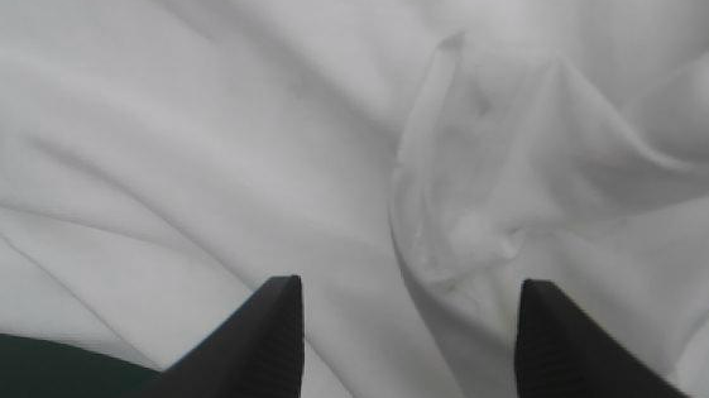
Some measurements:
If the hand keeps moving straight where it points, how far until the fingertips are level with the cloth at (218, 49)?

3.1 inches

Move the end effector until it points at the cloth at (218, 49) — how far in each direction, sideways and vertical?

2.2 inches left, 1.5 inches up

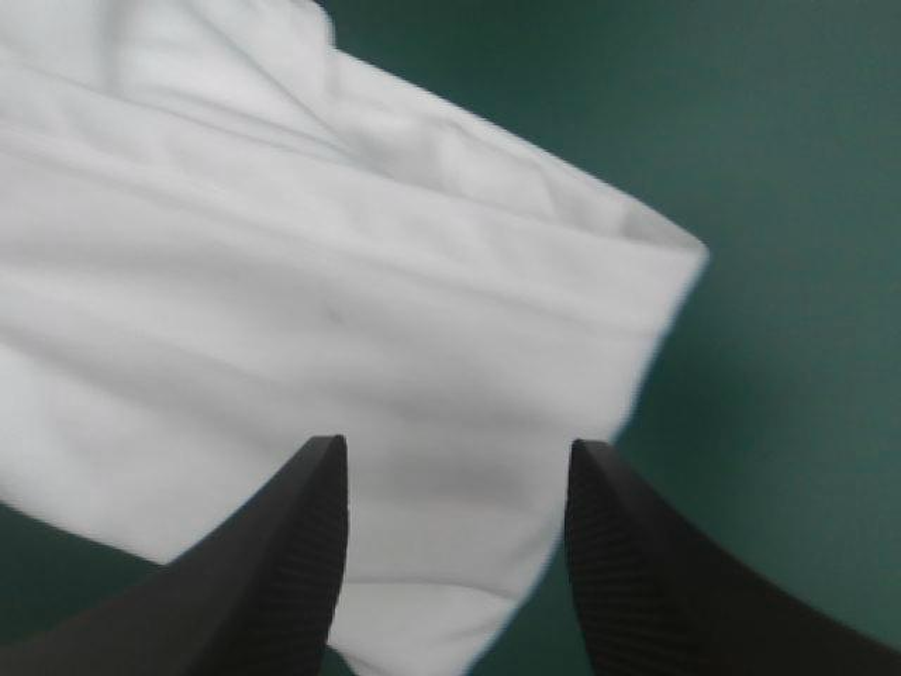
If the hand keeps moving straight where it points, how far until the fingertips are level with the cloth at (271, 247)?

4.3 inches

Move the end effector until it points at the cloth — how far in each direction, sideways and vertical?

2.3 inches left, 0.5 inches up

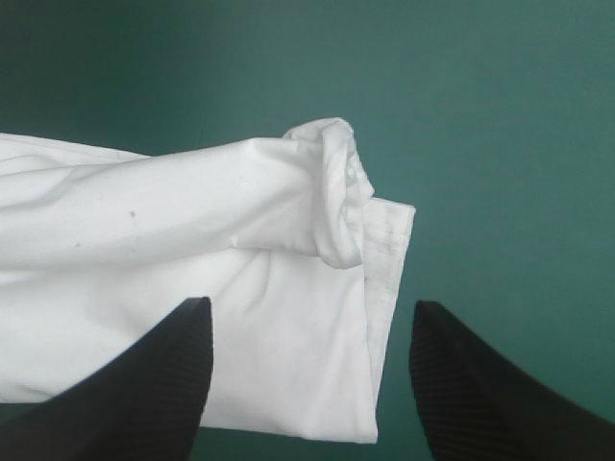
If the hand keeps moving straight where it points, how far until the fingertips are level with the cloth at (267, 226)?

3.8 inches

